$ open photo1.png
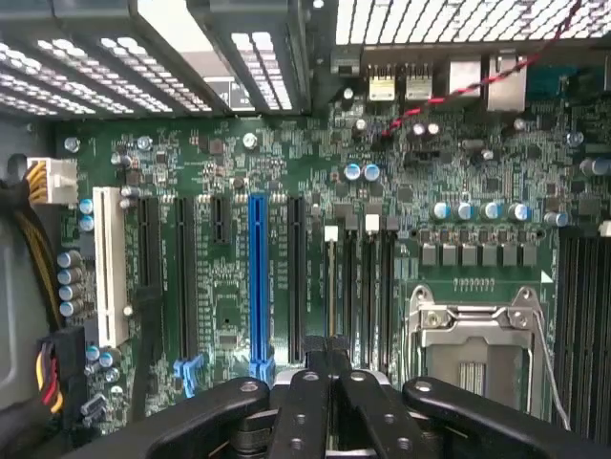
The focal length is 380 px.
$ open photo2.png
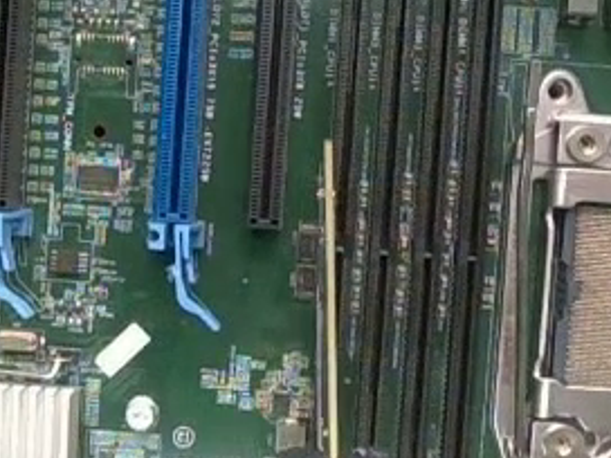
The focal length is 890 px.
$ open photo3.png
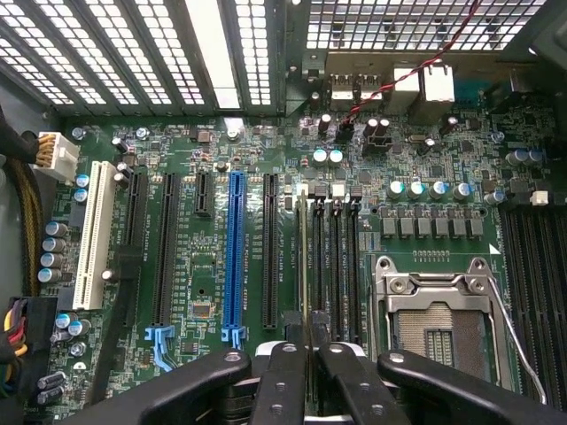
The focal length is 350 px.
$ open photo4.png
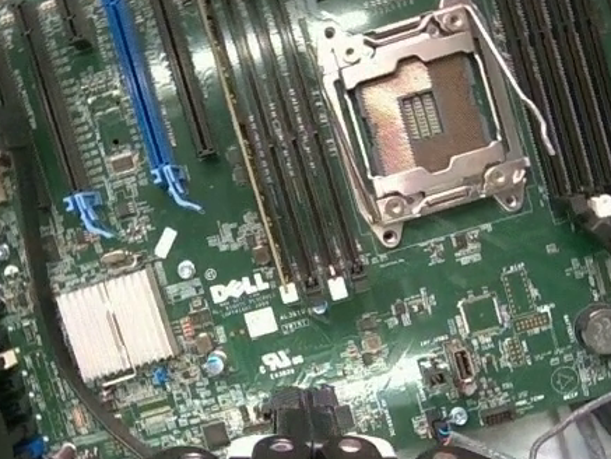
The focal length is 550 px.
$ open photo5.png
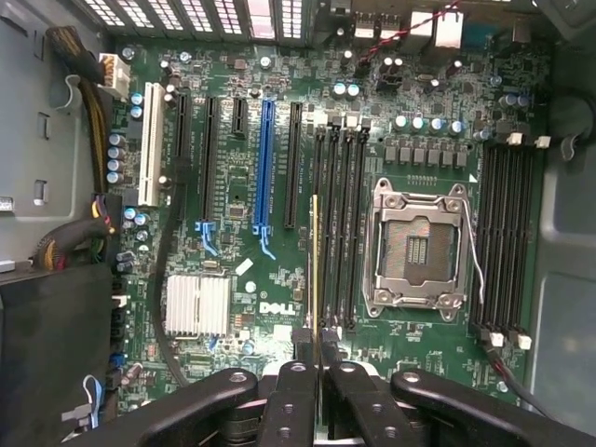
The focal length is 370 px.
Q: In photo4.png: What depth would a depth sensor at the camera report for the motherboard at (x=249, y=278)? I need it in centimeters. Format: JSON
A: {"value_cm": 25.3}
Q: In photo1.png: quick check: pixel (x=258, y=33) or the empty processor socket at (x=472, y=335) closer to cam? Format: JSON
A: {"value": "pixel (x=258, y=33)"}
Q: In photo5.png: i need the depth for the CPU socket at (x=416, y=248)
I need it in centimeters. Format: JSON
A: {"value_cm": 27.3}
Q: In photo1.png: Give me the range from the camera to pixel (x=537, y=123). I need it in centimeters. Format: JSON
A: {"value_cm": 19.7}
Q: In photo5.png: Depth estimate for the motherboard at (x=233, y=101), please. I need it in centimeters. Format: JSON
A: {"value_cm": 27.0}
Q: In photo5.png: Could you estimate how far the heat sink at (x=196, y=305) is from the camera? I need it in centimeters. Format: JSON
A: {"value_cm": 26.8}
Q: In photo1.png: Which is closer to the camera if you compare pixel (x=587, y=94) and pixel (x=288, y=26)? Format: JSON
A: {"value": "pixel (x=288, y=26)"}
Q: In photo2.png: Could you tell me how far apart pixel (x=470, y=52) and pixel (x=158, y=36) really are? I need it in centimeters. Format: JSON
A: {"value_cm": 7.4}
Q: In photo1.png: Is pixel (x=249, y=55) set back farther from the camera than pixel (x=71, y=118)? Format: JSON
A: {"value": false}
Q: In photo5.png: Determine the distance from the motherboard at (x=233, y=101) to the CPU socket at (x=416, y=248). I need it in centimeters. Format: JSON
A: {"value_cm": 17.4}
